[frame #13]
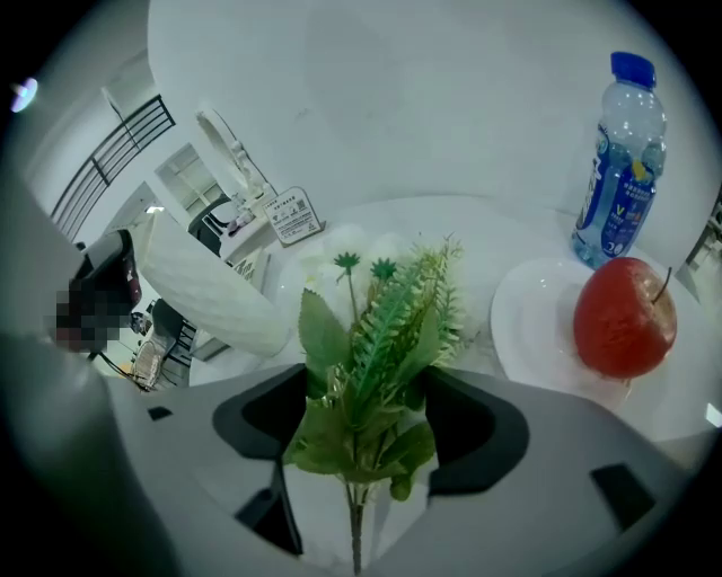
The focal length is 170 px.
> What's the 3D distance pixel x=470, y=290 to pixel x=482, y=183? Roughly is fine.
approx. 8 inches
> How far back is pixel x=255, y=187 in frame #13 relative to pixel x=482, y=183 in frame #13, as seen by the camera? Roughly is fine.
approx. 24 inches
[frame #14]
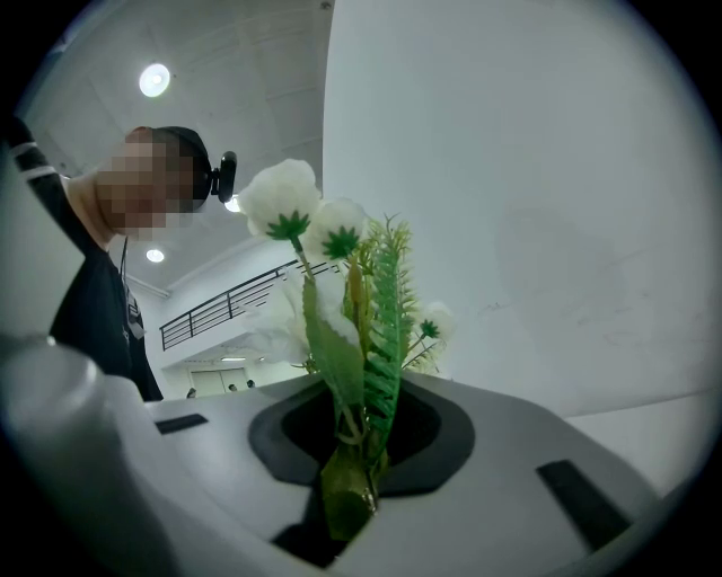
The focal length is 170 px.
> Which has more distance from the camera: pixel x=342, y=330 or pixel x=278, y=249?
pixel x=278, y=249
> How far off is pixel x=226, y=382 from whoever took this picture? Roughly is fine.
approx. 177 inches
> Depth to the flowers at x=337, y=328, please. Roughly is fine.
approx. 3 inches
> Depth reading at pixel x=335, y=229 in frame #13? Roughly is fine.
approx. 14 inches
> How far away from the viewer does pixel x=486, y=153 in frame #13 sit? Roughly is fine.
approx. 7 inches
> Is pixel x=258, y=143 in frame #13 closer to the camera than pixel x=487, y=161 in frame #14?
no
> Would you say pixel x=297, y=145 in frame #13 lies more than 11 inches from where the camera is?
yes
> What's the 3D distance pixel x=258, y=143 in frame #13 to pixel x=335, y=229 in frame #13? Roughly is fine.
approx. 26 inches
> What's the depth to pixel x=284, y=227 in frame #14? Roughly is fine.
approx. 3 inches
